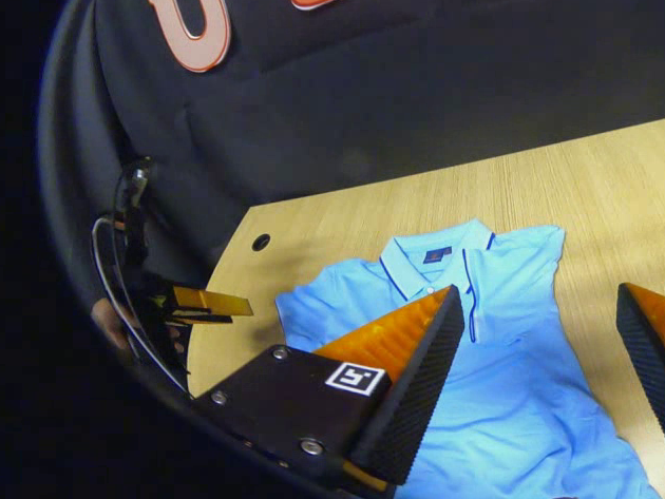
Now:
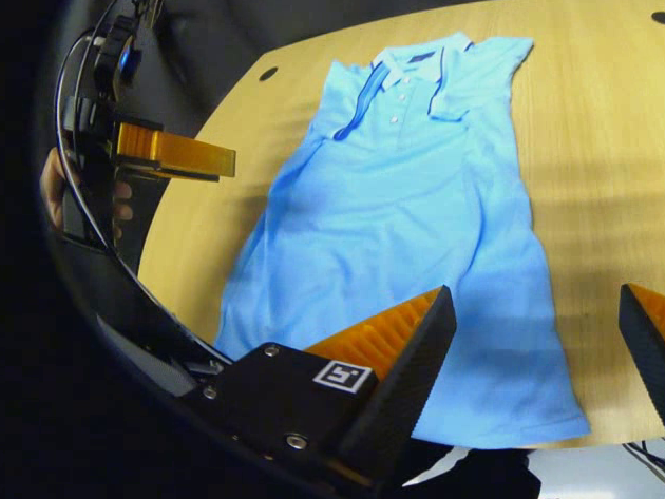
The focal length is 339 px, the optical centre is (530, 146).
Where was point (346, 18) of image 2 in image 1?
[334, 175]
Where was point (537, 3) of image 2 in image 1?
[549, 154]
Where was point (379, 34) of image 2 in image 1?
[379, 202]
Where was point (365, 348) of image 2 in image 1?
on the gripper
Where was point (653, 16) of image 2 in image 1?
out of view
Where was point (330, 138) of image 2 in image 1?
hidden
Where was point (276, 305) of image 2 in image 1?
out of view
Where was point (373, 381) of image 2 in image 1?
on the gripper
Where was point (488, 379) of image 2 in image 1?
out of view
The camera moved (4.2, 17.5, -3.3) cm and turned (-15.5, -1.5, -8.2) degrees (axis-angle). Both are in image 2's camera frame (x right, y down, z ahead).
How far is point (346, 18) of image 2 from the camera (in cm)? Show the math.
In image 1: (334, 175)
Lens distortion: too large to triangulate
Estimated depth ≈ 63.1 cm
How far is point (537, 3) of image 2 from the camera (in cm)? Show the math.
In image 1: (549, 154)
Lens distortion: too large to triangulate
Estimated depth ≈ 59.4 cm
